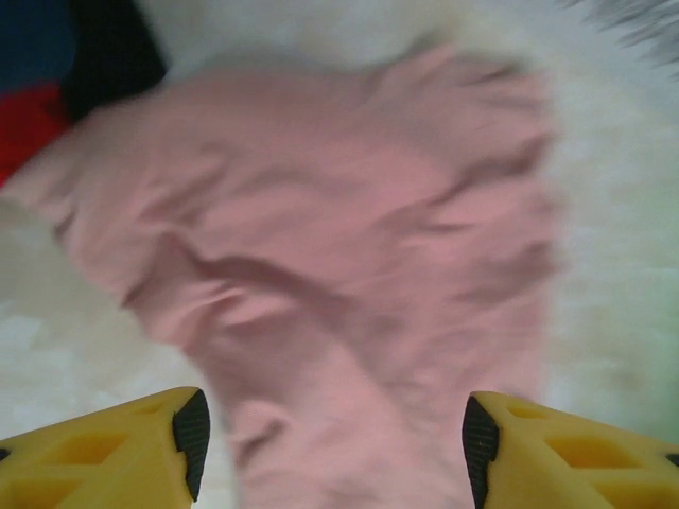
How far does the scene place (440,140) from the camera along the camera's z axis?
0.842 feet

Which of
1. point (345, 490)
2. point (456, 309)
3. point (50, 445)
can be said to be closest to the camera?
point (50, 445)

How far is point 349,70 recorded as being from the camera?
0.23 meters

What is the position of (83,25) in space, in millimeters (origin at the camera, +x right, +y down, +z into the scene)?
(-111, -104, 184)

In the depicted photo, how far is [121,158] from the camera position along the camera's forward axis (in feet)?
0.62

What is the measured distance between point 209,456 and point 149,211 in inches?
4.71

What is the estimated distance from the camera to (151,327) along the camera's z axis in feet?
0.63

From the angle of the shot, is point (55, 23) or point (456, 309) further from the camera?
point (456, 309)

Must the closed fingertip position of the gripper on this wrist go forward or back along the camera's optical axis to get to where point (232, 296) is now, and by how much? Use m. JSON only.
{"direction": "forward", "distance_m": 0.112}

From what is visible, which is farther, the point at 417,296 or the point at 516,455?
the point at 417,296

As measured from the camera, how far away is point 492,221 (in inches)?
10.61

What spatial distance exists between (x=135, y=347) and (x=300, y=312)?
80mm

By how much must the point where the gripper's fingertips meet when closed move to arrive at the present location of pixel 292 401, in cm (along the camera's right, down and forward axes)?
(-2.2, 4.0, 12.1)

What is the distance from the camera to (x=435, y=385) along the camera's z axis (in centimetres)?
24.8

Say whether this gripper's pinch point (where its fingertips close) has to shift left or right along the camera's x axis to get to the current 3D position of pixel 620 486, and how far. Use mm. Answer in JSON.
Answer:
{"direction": "right", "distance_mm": 41}

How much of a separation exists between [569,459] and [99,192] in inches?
7.71

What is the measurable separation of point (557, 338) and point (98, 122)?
0.30m

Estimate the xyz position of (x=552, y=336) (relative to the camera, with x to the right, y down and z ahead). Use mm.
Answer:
(151, 54, 285)

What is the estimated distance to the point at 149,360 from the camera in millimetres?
191

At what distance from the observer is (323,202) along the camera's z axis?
0.23m

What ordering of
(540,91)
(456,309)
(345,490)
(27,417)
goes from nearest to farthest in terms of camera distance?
(27,417) < (345,490) < (456,309) < (540,91)

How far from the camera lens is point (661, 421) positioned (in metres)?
0.33

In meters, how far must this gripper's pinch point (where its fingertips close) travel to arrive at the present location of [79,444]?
0.05

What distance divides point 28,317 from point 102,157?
0.248 feet

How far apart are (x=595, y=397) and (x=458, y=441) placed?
0.404 feet

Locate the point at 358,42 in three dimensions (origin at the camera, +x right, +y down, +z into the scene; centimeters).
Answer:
(1.5, -12.3, 23.8)

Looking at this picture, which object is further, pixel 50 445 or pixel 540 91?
pixel 540 91
